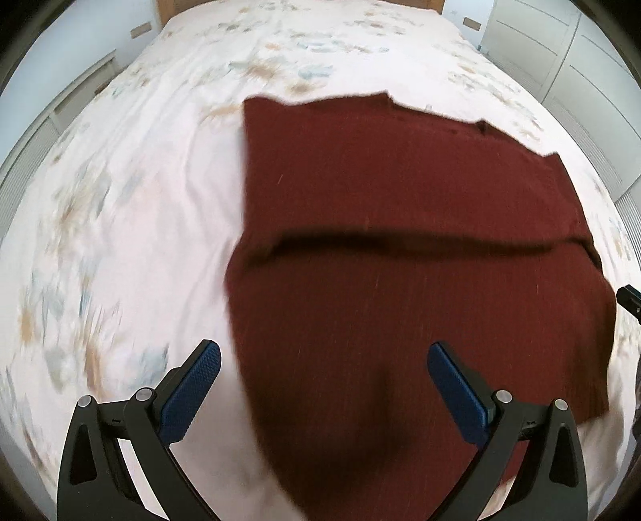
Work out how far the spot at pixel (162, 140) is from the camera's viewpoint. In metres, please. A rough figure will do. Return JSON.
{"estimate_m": 0.23}

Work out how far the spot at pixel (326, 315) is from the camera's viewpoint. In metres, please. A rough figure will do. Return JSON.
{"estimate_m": 0.15}

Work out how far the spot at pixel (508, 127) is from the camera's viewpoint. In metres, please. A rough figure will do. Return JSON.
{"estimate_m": 0.30}

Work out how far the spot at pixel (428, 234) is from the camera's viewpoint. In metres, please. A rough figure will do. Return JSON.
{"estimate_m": 0.18}

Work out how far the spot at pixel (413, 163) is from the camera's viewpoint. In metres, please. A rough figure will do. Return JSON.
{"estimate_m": 0.21}

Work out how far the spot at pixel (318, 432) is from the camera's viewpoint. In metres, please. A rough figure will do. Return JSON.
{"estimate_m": 0.12}

